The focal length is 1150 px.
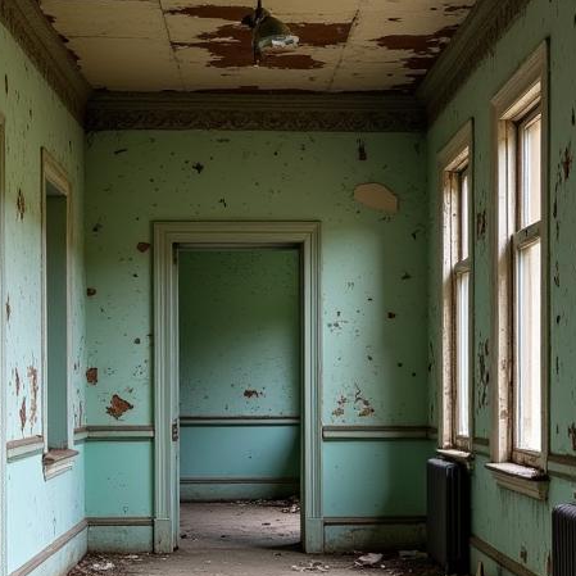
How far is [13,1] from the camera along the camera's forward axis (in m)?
6.09

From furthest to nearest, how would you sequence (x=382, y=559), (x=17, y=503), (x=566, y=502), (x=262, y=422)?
(x=262, y=422) > (x=382, y=559) > (x=17, y=503) > (x=566, y=502)

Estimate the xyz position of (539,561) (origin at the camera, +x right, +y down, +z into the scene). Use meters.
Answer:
(1.16, 1.27, 5.25)

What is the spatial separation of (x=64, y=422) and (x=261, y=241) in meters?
1.99

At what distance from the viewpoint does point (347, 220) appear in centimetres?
851

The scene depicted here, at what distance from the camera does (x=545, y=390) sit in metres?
5.20

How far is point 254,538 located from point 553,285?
15.9 ft

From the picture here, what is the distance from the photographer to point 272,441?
1250 centimetres

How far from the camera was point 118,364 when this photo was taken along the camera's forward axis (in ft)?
27.5

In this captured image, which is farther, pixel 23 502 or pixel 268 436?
pixel 268 436

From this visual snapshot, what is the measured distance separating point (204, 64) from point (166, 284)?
1668 mm

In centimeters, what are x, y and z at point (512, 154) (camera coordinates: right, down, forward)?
(120, -71, 623)

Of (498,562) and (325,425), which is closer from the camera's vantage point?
(498,562)

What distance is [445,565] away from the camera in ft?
23.1

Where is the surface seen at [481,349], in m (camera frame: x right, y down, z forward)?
(1.11, 0.36, 6.58)

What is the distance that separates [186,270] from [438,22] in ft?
20.9

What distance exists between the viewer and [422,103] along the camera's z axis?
844cm

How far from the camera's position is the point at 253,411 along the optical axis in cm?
1252

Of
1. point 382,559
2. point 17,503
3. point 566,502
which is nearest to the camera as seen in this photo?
point 566,502

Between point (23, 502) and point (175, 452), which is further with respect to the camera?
point (175, 452)

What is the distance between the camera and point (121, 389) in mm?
8372

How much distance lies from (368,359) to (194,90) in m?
2.32

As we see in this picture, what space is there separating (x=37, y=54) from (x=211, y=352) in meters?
6.21
